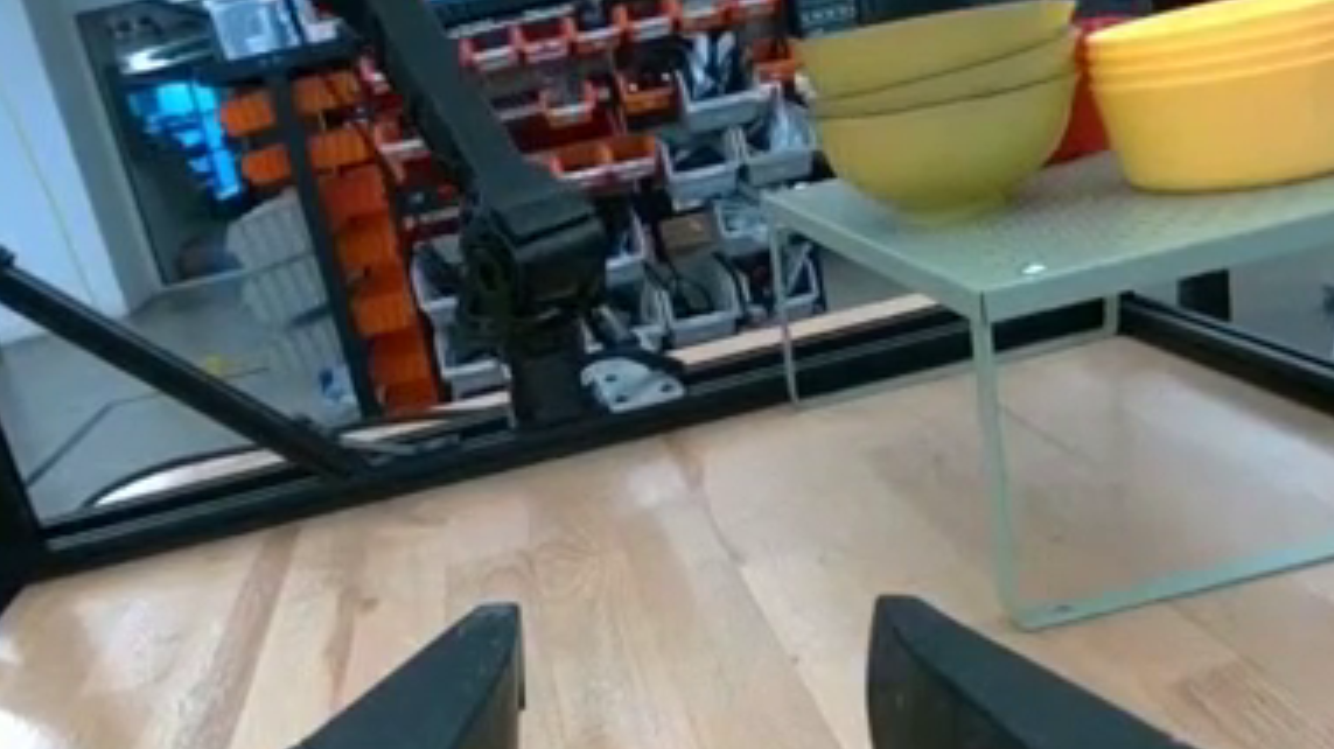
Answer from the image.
> Guess the length of the plain yellow bowl at 940,159. (Unit: inches) Reply in plain English.
The span of the plain yellow bowl at 940,159 along its longest direction is 3.6 in.
> Is the yellow mini bowl at 1321,1 or the plain yellow bowl at 940,159 the nearer one? Reply in plain English.
Measured from the camera, the closer of the yellow mini bowl at 1321,1 and the plain yellow bowl at 940,159 is the yellow mini bowl.
